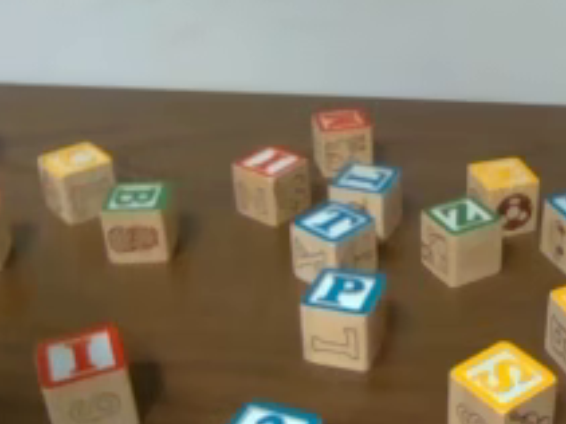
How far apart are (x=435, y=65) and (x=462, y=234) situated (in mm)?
222

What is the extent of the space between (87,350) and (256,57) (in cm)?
32.1

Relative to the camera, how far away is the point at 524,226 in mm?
433

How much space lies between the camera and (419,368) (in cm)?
36.1

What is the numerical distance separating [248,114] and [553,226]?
259 millimetres

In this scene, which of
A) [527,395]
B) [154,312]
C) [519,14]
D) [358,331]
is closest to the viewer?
[527,395]

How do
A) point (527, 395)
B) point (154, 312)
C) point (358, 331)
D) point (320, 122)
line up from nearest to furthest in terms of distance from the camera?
point (527, 395)
point (358, 331)
point (154, 312)
point (320, 122)

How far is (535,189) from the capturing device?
42.9 centimetres

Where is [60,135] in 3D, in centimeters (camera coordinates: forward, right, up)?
(59.7, -13.7, 4.8)

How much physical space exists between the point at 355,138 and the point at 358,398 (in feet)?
0.618

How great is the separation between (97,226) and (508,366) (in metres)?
0.260

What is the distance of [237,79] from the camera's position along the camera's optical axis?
63.2cm

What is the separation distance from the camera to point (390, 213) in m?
0.447

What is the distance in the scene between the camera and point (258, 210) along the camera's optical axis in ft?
1.566

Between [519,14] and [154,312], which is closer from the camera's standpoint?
[154,312]

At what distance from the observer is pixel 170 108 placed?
623 millimetres

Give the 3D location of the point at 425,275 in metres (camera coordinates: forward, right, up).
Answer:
(0.422, 0.070, -0.031)

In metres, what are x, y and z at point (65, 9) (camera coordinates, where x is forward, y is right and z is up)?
(0.638, -0.143, 0.138)

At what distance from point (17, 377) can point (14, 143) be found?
239 millimetres

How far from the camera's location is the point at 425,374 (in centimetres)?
35.9

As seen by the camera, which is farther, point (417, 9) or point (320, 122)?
point (417, 9)

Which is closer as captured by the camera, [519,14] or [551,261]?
[551,261]

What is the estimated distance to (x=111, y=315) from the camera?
1.376ft
